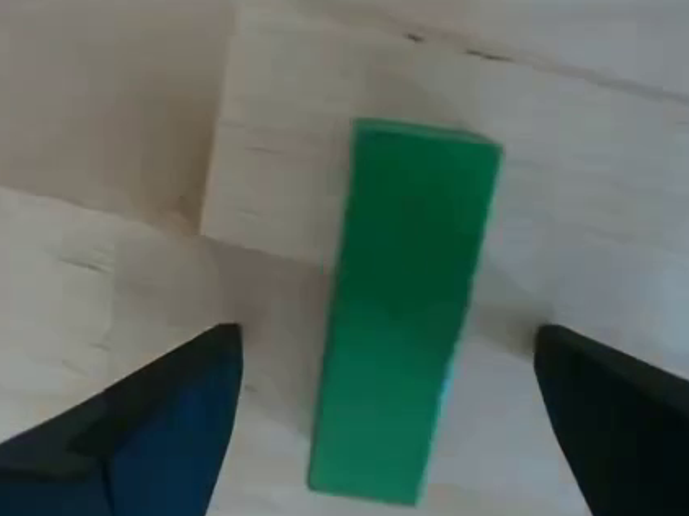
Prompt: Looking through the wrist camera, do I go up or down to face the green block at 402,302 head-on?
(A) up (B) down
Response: A

